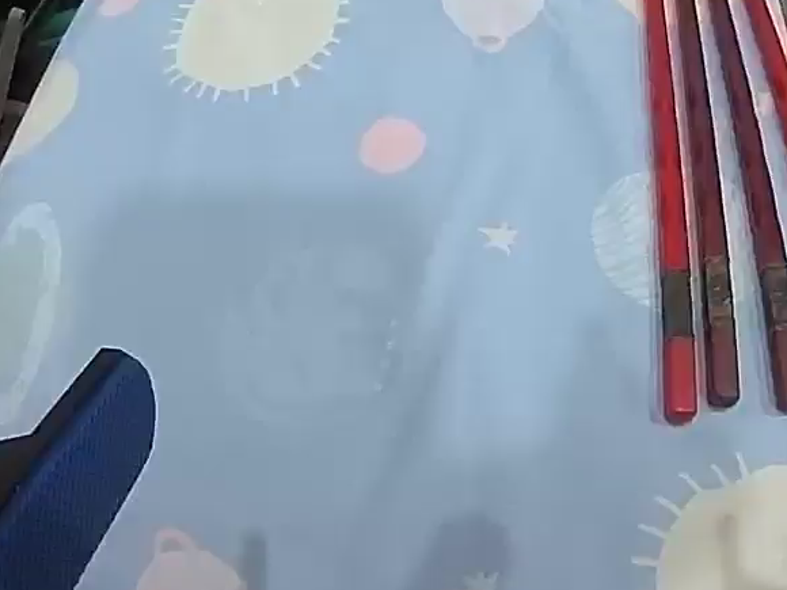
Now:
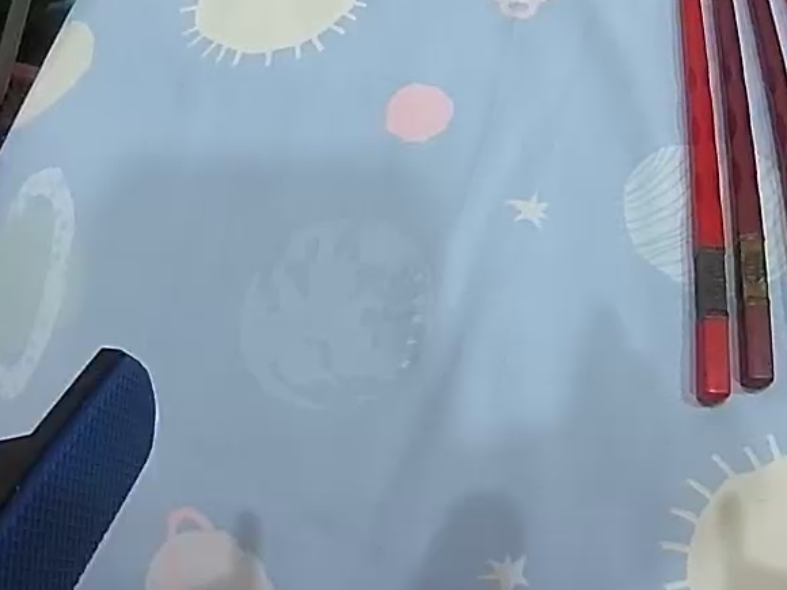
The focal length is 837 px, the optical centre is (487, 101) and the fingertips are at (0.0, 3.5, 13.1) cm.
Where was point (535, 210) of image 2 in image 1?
[505, 237]
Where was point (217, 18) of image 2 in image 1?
[197, 56]
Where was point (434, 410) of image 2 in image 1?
[412, 430]
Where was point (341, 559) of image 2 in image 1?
[323, 576]
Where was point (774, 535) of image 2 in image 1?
[757, 546]
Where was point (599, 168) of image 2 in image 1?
[568, 196]
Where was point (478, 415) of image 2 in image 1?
[455, 435]
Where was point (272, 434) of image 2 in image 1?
[255, 455]
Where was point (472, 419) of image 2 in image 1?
[450, 439]
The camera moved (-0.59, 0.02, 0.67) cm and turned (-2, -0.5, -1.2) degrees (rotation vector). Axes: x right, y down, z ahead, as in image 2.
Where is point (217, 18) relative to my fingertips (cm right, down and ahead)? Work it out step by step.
Same point in image 1: (197, 56)
Lens distortion: small
Without the rotation = (197, 56) rotated by (2, 0.5, 1.2) degrees = (206, 21)
Parallax in x = 206 - 217 = -11 px
Pixels from centre = 206 - 487 = -281 px
Depth = (focal length * move right - pixels from centre * move ahead) / parallax = (837 * (-0.59) - (-281) * 0.67) / (-11) = (-493.83 - (-188.27)) / (-11) = -305.56 / (-11) = 27.8 cm
Right of the camera: about -9.3 cm
Down from the camera: about -2.9 cm
Offset = (right, down, depth) - fingertips = (-9.3, -2.9, 27.8) - (0.0, 3.5, 13.1) = (-9.3, -6.4, 14.7) cm
Would the fingertips close on that exact spot? no
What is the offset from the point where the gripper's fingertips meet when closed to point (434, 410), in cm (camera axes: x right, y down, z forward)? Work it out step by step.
Same point in image 1: (412, 430)
Lens distortion: too large to triangulate
Estimated depth: about 18.7 cm
Right of the camera: about -1.2 cm
Down from the camera: about 7.3 cm
Offset = (right, down, depth) - fingertips = (-1.2, 7.3, 18.7) - (0.0, 3.5, 13.1) = (-1.2, 3.8, 5.6) cm
Would the fingertips close on that exact spot? no
